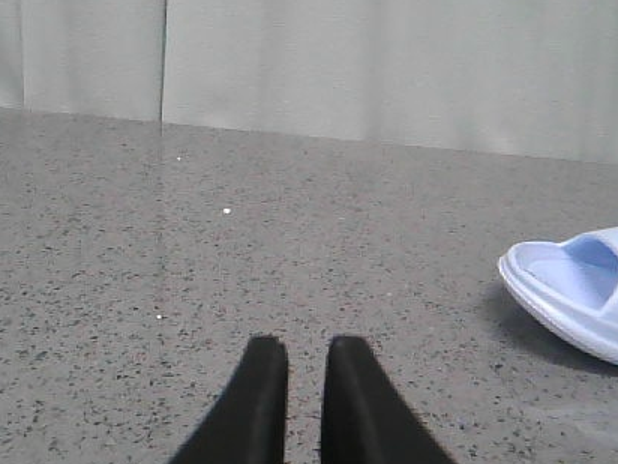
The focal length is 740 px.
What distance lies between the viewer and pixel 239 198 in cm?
49.1

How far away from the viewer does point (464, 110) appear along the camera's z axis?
25.17 inches

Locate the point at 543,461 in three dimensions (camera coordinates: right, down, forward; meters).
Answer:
(0.084, 0.081, 0.272)

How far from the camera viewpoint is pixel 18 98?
2.134 feet

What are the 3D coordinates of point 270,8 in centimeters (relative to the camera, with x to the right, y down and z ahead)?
(-3.2, -18.6, 60.4)

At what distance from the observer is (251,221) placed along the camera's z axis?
457mm

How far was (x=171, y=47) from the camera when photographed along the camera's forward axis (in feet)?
2.040

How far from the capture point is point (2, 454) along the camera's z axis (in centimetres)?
25.3

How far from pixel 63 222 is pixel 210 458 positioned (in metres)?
0.378

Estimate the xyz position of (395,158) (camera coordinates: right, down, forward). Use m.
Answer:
(0.071, -0.061, 0.606)

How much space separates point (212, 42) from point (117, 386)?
39.3cm

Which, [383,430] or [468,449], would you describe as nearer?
[383,430]

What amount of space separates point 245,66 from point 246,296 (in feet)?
1.024

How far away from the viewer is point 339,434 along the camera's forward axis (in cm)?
9.5

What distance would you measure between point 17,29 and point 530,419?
532 mm

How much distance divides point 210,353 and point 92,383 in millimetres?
50

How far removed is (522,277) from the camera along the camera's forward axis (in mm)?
334

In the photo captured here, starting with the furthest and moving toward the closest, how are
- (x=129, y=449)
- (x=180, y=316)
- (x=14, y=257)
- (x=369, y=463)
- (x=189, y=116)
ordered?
(x=189, y=116) → (x=14, y=257) → (x=180, y=316) → (x=129, y=449) → (x=369, y=463)

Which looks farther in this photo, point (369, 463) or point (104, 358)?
point (104, 358)

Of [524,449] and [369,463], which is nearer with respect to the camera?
[369,463]

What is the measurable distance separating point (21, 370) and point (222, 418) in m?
0.235

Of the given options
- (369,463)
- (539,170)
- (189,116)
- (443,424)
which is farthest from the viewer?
(189,116)

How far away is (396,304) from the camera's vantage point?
14.62 inches
